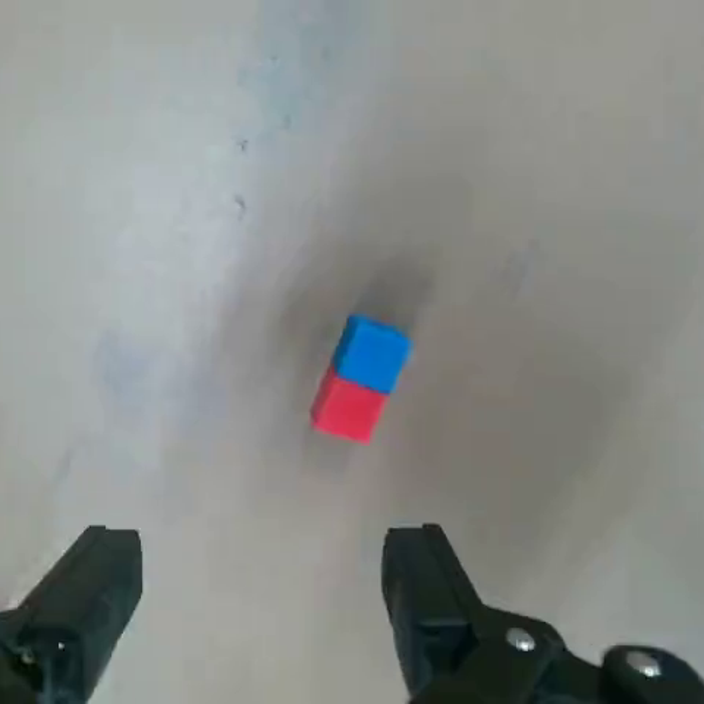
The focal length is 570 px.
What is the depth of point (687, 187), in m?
0.363
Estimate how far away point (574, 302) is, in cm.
37.5
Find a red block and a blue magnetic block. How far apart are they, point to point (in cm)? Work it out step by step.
Red block: pixel (346, 409), depth ≈ 34.5 cm
Blue magnetic block: pixel (373, 351), depth ≈ 33.7 cm
Gap in the image plane ≈ 3.9 cm
Depth gap = 34.5 − 33.7 = 0.8 cm
Straight-line distance = √(gap in the image plane² + depth gap²) = √(3.9² + 0.8²) = 4.0 cm
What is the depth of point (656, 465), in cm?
40.8
